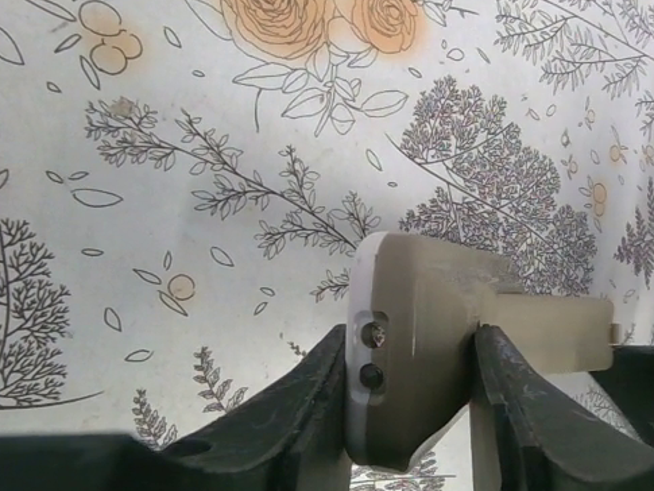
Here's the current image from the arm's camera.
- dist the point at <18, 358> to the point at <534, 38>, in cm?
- 21.9 cm
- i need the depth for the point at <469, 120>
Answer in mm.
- 224 mm
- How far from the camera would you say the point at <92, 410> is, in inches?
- 6.4 in
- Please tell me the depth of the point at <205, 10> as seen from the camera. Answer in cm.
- 17.3 cm
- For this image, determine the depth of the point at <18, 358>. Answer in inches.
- 6.0 in
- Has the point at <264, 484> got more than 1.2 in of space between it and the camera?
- yes
